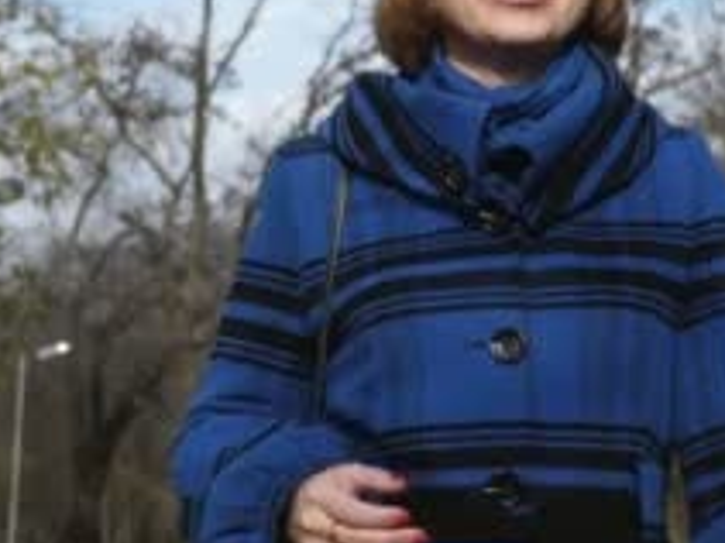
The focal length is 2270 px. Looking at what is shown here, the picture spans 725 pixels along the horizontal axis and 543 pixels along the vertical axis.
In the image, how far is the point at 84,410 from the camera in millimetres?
57253

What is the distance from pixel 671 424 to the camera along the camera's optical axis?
7.43ft

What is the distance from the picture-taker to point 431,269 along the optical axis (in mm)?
2234

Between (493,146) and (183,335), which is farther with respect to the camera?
(183,335)

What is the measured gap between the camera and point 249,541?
2.14m

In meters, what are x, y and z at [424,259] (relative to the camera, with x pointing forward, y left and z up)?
(2.25, -0.06, 0.01)

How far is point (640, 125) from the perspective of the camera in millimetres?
2338

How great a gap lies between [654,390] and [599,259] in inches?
5.5

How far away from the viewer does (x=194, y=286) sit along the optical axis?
46.6 metres

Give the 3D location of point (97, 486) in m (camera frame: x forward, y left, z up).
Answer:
(55.91, 6.37, -5.21)

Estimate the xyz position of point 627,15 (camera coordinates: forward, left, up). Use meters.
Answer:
(2.50, -0.29, 0.28)

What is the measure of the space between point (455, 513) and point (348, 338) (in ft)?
0.83

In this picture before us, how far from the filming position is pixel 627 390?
220 cm

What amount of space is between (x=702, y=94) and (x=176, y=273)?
52.3 feet

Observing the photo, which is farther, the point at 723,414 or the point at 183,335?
the point at 183,335

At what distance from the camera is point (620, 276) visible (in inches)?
88.3

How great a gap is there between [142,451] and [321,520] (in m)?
77.8

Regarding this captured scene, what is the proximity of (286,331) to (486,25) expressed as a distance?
1.28 feet

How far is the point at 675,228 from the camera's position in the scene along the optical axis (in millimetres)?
2293

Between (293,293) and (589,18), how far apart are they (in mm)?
453

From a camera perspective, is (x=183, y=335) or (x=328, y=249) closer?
(x=328, y=249)
